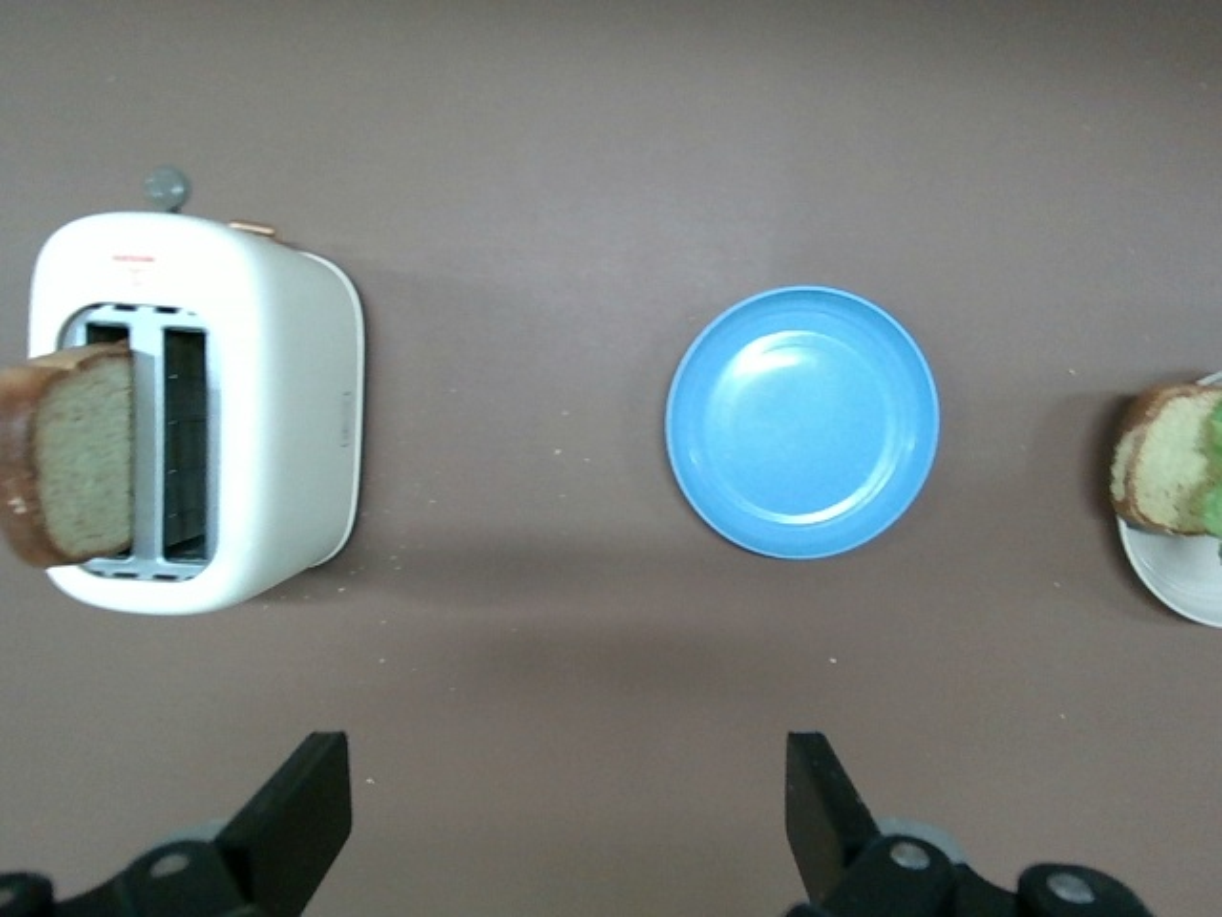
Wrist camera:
If a hook dragged the toaster horizontally until it reached the nearer side edge of the picture, would it move left or right? left
If this photo were flipped left to right, which half would the blue plate at (804, 396) appear in, left or right? left
